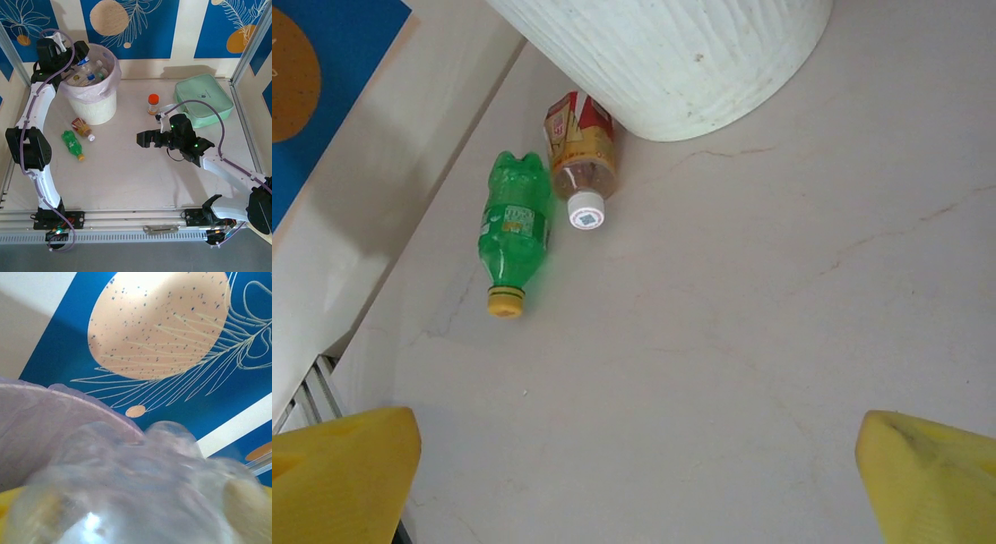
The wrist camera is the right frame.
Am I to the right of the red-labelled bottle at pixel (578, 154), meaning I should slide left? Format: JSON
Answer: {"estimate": true}
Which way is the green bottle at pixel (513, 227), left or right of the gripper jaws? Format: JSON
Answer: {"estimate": "left"}
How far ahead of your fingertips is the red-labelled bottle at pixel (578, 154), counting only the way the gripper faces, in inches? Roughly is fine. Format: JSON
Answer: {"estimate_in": 12}
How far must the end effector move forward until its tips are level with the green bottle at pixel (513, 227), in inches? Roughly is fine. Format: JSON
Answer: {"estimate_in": 12}
